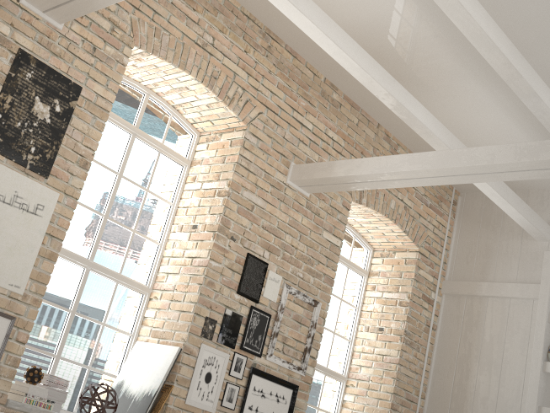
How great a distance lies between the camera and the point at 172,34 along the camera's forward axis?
6383mm

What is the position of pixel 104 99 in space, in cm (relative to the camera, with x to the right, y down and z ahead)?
(-135, -85, 584)

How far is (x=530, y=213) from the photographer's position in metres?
8.57

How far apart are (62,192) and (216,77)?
193 centimetres

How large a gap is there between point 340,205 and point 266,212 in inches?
46.4

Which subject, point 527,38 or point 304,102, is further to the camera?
point 304,102

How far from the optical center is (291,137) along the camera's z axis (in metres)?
7.50

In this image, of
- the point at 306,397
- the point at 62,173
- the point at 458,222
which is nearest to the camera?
the point at 62,173

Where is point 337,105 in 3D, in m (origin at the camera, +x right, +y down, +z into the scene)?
(0.67, -1.09, 8.09)

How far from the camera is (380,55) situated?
7306mm

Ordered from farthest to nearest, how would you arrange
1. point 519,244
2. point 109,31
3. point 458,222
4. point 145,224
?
point 458,222 → point 519,244 → point 145,224 → point 109,31

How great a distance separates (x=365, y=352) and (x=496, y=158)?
12.4 ft

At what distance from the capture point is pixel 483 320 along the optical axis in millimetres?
9083

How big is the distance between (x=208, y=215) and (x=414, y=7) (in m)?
2.58

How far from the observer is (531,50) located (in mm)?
6665

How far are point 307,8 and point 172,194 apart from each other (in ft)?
7.82

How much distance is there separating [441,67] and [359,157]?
4.93 ft

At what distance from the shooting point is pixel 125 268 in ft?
22.2

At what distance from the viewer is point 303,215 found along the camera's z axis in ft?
24.9

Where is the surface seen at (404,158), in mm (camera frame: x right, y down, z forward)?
(1126, -426, 6610)

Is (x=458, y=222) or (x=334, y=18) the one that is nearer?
(x=334, y=18)

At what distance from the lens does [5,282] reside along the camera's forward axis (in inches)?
202
